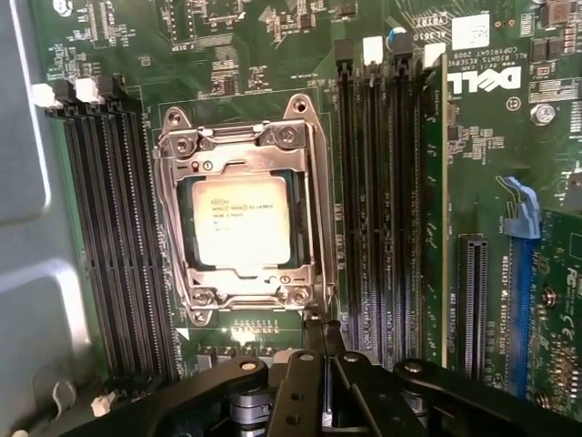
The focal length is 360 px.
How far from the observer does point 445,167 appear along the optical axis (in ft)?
0.380

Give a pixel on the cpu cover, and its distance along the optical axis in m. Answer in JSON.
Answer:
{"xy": [306, 213], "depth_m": 0.153}

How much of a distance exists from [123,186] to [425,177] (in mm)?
132

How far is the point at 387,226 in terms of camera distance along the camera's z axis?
0.493 feet

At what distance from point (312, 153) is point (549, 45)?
0.095 m

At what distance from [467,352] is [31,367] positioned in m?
0.195

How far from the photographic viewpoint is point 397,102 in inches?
5.49

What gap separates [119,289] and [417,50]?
17.0 cm

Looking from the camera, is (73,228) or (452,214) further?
(73,228)

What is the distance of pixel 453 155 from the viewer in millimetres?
144

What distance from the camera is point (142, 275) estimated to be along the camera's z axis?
0.175 meters

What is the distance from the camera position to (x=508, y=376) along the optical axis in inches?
6.13

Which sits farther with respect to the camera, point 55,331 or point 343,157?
point 55,331

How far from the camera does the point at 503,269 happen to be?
0.488ft

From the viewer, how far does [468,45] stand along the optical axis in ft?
0.445

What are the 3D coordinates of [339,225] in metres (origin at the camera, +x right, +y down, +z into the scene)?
(0.021, 0.001, 0.155)

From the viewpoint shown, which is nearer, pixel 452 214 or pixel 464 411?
pixel 464 411

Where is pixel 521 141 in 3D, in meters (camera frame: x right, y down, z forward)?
(0.090, -0.032, 0.139)
